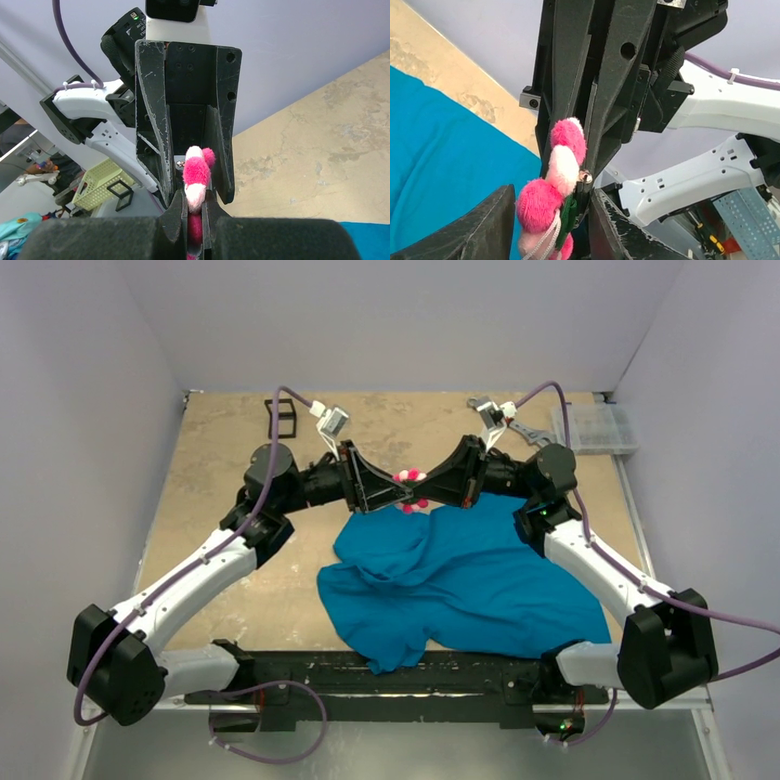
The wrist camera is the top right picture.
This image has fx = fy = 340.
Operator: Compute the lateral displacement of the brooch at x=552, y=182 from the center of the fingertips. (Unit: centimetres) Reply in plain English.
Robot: With respect to the gripper tips, the lateral displacement of the brooch at x=552, y=182 is 0.2 cm right.
